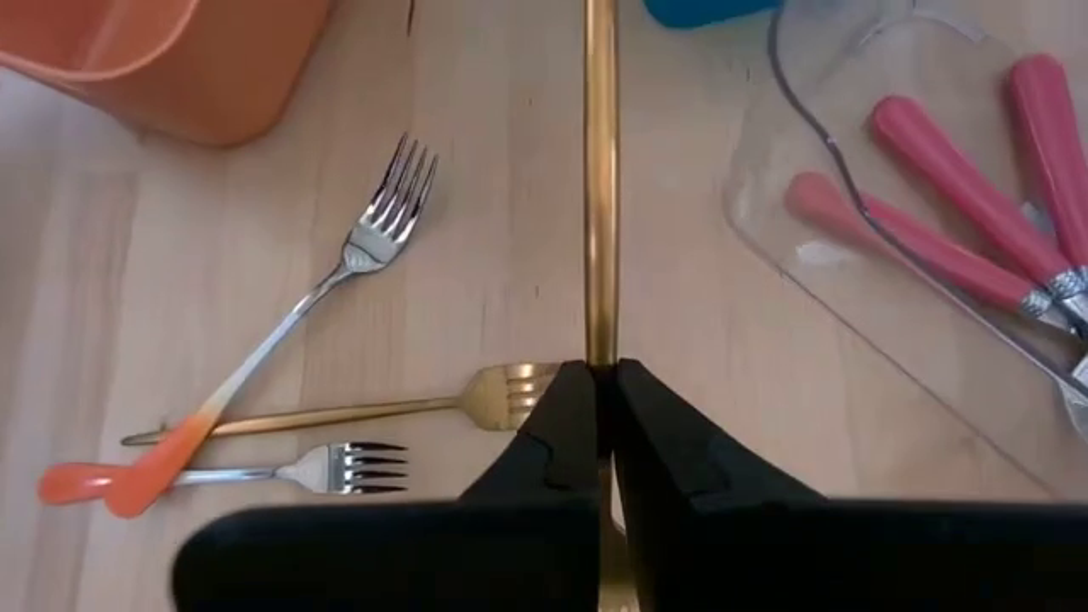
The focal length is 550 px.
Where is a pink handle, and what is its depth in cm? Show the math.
Position in the image: (905, 128)
Edge pixels: (880, 102), (1054, 276)
Apparent size = √((1054 - 880)² + (276 - 102)²) = 246 px
Actual size ≈ 9.7 cm
Distance = focal length · actual size / apparent size = 550 · 9.7 / 246 = 21.7 cm
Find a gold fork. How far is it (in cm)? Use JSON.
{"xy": [497, 400], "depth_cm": 23.4}
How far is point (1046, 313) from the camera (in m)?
0.215
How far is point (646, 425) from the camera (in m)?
0.077
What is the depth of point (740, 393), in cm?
22.9
